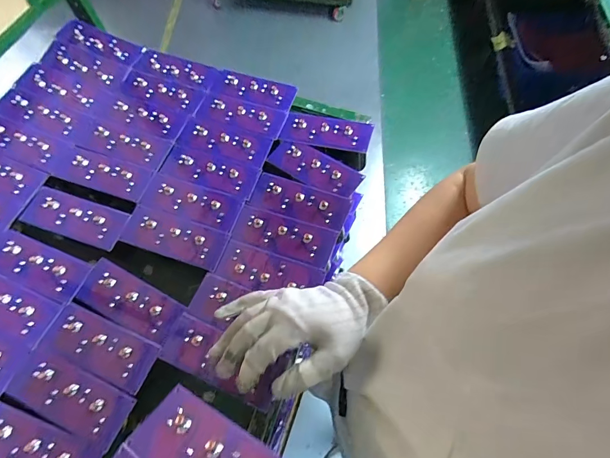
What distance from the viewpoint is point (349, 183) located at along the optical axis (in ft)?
1.561

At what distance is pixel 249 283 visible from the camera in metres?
0.430

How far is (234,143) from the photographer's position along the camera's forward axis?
0.526 metres

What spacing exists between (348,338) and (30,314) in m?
0.383

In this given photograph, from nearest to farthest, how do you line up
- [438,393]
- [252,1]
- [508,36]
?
1. [438,393]
2. [508,36]
3. [252,1]

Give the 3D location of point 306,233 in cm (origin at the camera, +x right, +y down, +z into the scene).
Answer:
(0.1, 0.5, 44.9)

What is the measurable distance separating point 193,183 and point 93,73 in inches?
11.04

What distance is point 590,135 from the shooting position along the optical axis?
21.6 centimetres

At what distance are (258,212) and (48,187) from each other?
300mm

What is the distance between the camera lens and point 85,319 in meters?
0.419

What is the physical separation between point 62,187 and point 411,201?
1407 mm

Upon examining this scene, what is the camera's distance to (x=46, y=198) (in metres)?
0.486

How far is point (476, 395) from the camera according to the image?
0.193 meters

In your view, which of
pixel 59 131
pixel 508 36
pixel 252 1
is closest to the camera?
pixel 59 131

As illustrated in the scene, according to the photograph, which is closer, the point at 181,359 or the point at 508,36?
the point at 181,359

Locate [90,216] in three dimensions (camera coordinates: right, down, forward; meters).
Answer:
(-0.290, -0.017, 0.476)

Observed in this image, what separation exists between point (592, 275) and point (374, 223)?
1.430 metres

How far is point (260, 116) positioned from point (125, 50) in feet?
0.917

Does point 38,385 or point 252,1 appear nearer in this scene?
point 38,385

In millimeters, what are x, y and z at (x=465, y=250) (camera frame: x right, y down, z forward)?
(108, 14, 237)

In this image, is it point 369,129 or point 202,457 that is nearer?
point 202,457

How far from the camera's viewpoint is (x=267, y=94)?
565 mm

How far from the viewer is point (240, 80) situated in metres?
0.580
